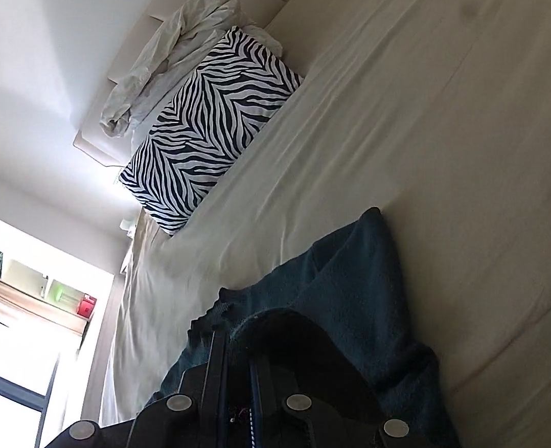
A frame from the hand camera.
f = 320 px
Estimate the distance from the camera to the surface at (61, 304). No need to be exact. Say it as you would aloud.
two hundred thirty-four centimetres
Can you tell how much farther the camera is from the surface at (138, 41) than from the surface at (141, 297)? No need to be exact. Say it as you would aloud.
sixty centimetres
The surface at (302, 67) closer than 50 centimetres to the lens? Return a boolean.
false
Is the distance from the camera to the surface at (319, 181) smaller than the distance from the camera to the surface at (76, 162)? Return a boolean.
true
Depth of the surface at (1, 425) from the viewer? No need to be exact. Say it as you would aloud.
one hundred thirty-eight centimetres
